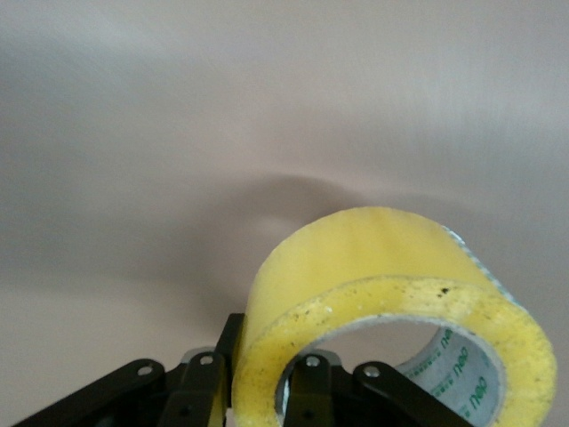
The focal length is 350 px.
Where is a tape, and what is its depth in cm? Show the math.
Position in the image: (362, 267)
Edge pixels: (245, 317), (531, 317)
Size in the image = 531 - 245 = 286 px
True size ≈ 9.5 cm
Distance = focal length · true size / size in the image = 350 · 9.5 / 286 = 11.6 cm
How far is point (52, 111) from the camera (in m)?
0.177
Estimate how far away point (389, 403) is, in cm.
9.6
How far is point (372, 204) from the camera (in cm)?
19.9
